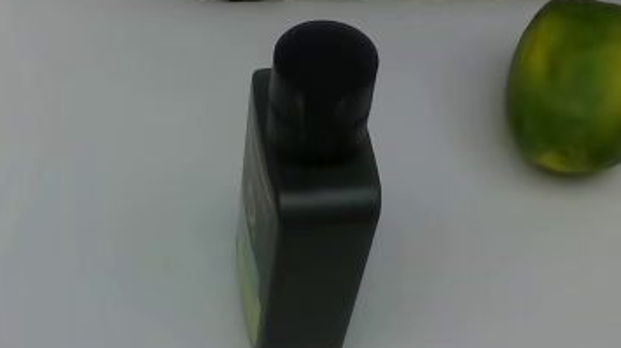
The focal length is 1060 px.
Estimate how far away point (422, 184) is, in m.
0.466
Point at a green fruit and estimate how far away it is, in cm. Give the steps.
Position in the image: (586, 65)
Opposite edges: (565, 174), (601, 3)
Apparent size = √((601 − 565)² + (174 − 3)²) = 175 px
True size ≈ 7.4 cm
Depth = focal length × true size ÷ apparent size = 1060 × 7.4 ÷ 175 = 44.8 cm
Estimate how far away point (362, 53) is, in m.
0.321
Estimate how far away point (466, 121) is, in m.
0.488
